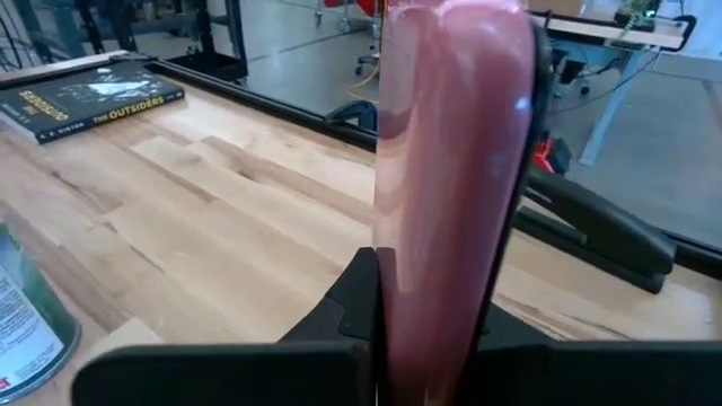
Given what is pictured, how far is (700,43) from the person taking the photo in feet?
12.746

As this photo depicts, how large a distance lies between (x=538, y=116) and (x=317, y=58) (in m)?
3.924

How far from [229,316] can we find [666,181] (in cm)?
257.1

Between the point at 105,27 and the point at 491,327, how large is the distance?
283.6 centimetres

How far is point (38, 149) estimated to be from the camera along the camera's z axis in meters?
0.453

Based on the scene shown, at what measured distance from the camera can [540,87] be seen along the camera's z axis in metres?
0.043

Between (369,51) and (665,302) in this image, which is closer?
(665,302)

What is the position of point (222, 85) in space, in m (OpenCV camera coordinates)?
(-0.228, -0.200, 0.613)

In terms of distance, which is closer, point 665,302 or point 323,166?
point 665,302

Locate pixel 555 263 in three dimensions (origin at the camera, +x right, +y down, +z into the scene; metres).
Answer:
(0.179, 0.053, 0.334)

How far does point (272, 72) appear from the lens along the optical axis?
326.6 cm

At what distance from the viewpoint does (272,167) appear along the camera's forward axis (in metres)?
0.445

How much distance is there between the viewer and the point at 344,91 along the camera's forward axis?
2978 mm

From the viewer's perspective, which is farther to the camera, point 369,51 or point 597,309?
point 369,51

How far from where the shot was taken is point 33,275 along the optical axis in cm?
21.4

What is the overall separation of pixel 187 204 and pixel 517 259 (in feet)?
1.080

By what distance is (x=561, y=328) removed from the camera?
27.8 centimetres

